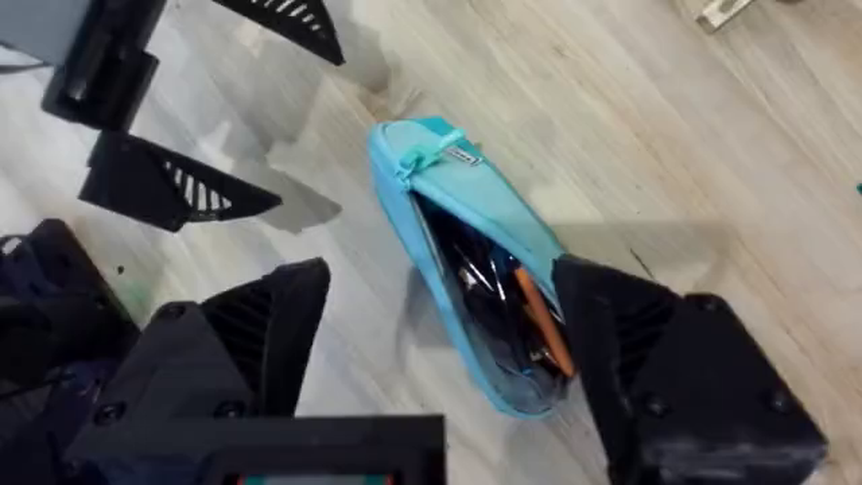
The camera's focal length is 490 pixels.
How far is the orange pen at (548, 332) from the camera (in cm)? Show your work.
True size ≈ 8.2 cm
Opposite edges: (516, 269), (571, 376)
Apparent size = √((571 − 516)² + (376 − 269)²) = 120 px
Distance = focal length × true size / apparent size = 490 × 8.2 / 120 = 33.5 cm
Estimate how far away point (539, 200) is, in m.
0.386
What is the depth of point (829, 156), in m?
0.350
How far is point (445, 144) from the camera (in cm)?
32.4
